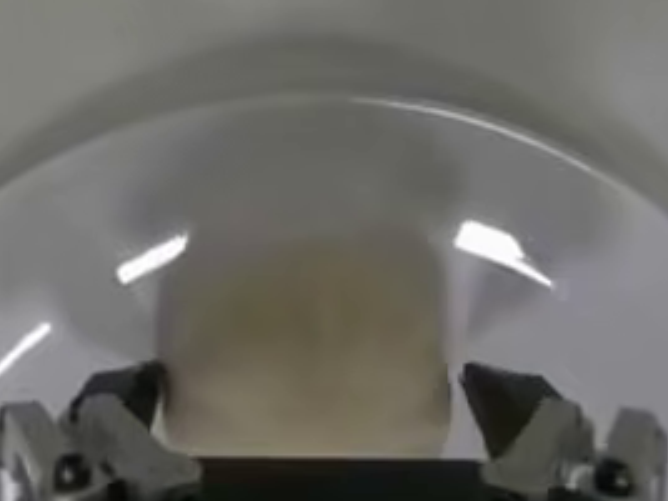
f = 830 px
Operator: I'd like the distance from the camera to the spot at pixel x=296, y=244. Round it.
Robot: 23 centimeters
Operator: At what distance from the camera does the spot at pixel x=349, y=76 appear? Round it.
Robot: 25 centimeters
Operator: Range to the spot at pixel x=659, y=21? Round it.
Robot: 27 centimeters
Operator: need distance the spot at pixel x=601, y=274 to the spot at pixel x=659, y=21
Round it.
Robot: 9 centimeters
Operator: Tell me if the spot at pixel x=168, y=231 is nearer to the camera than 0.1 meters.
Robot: no
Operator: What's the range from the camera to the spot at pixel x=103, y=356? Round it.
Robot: 23 centimeters
